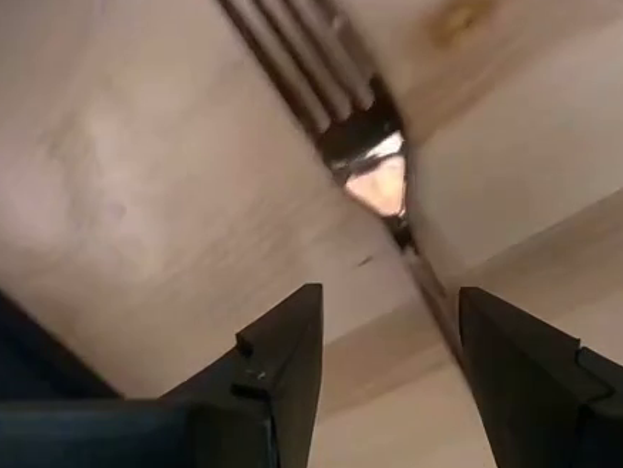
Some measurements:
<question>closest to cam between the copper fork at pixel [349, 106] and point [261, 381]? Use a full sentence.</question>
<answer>From the camera's viewpoint, the closer of the copper fork at pixel [349, 106] and point [261, 381] is point [261, 381].</answer>
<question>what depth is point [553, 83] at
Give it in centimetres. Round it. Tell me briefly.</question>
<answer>The depth of point [553, 83] is 10cm.</answer>
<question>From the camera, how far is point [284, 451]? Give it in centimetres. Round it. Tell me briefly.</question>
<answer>The depth of point [284, 451] is 7cm.</answer>
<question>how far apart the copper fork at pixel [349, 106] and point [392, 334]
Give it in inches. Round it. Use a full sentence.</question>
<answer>The copper fork at pixel [349, 106] and point [392, 334] sit about 3in from each other.</answer>
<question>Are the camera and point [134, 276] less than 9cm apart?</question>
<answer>No.</answer>
